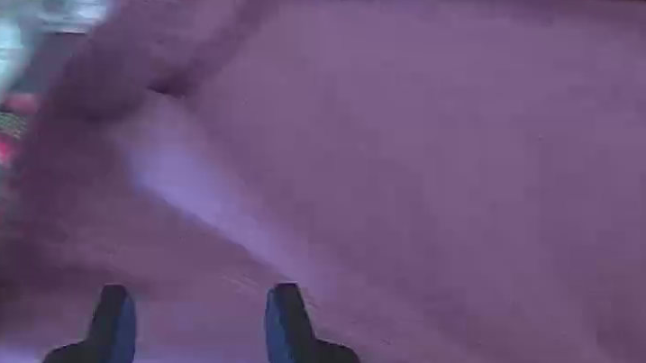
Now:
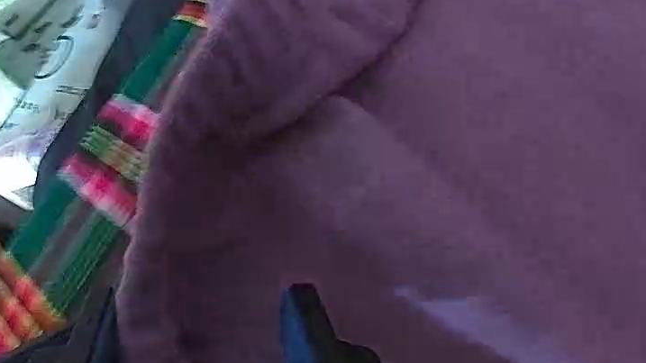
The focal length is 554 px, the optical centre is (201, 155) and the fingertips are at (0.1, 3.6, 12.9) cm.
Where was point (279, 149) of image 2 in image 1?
[113, 115]
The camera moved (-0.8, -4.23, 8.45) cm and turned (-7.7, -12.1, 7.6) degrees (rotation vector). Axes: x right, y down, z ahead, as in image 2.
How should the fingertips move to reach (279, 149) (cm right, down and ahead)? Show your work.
In image 1: (113, 115)
Lens distortion: small
Corrected for the turn = (113, 115) rotated by (7.7, 12.1, -7.6) degrees = (221, 44)
Shift in y = 44 - 149 = -105 px
Pixels from centre = 44 - 155 = -111 px
Depth = (focal length * move down - pixels from centre * move ahead) / shift = (554 * (-4.23) - (-111) * 8.45) / (-105) = (-2343.42 - (-937.95)) / (-105) = -1405.47 / (-105) = 13.4 cm
Right of the camera = (x - centre x) * depth / focal length = (279 - 201) * 13.4 / 554 = 1.9 cm
Down from the camera = (y - centre y) * depth / focal length = (149 - 155) * 13.4 / 554 = -0.1 cm
From the fingertips = (right, down, depth) - fingertips = (1.9, -0.1, 13.4) - (0.1, 3.6, 12.9) = (1.8, -3.7, 0.5) cm
Between the fingers? no
